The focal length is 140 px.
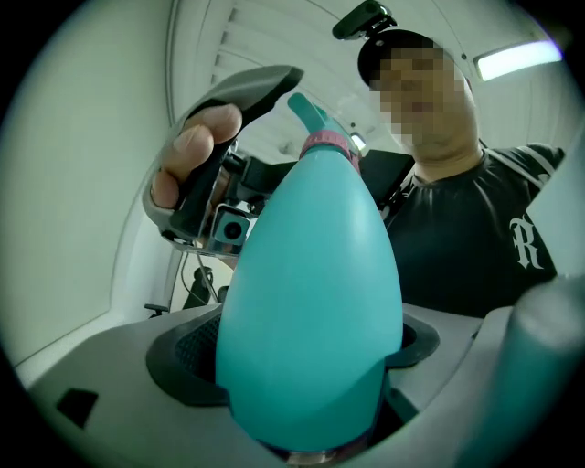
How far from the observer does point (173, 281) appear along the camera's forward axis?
5.827 feet

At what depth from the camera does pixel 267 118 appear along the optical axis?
1.43 m

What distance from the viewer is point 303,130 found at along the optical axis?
5.102ft

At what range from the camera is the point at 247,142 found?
5.956 ft

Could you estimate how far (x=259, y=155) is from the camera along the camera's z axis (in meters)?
2.08

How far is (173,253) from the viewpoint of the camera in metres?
1.85

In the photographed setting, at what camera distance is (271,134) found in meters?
1.67

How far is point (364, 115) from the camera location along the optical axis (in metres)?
1.19
